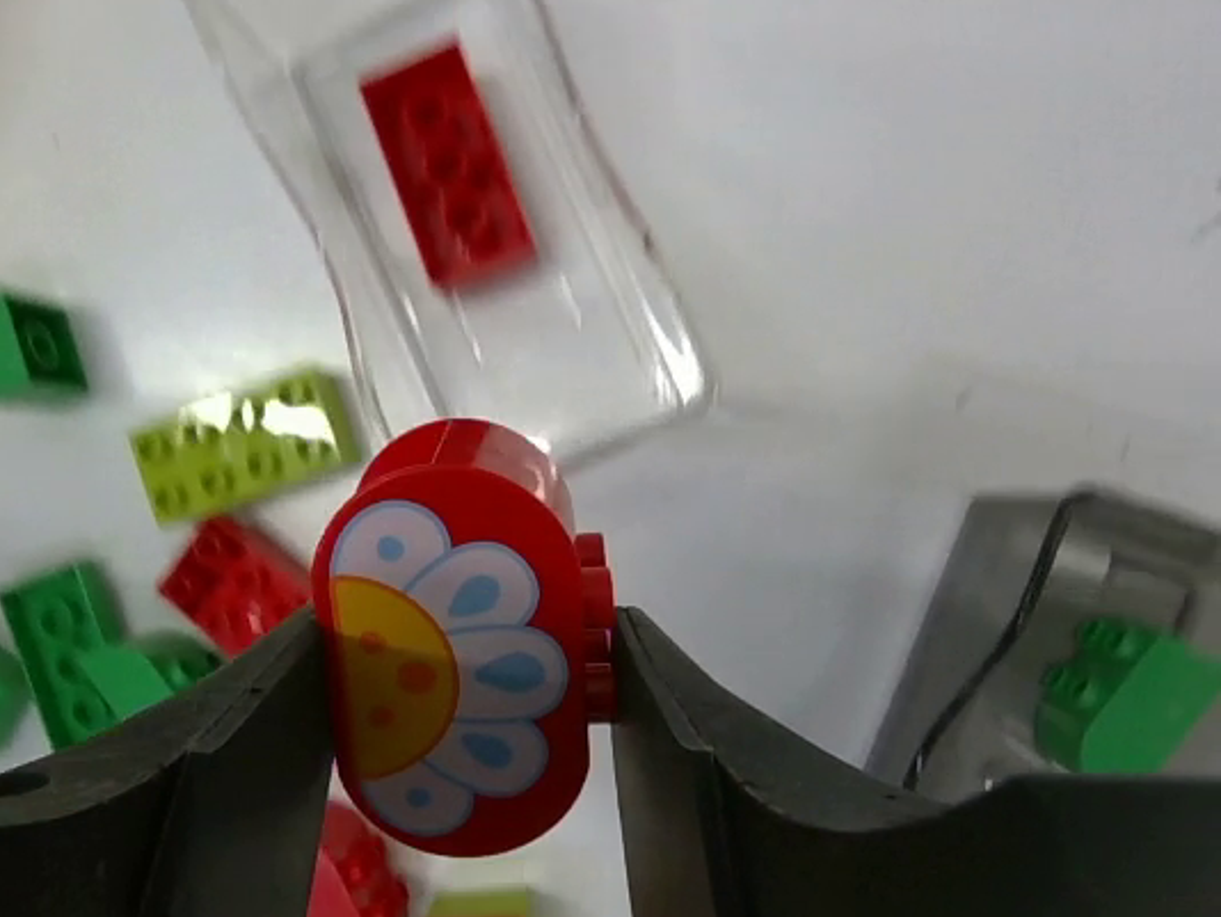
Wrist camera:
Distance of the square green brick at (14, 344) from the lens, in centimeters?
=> Approx. 26.6 cm
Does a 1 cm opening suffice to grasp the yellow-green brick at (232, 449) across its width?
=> No
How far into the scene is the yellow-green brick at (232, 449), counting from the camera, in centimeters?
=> Approx. 27.1 cm
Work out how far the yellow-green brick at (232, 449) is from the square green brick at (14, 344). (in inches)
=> Approx. 2.8 in
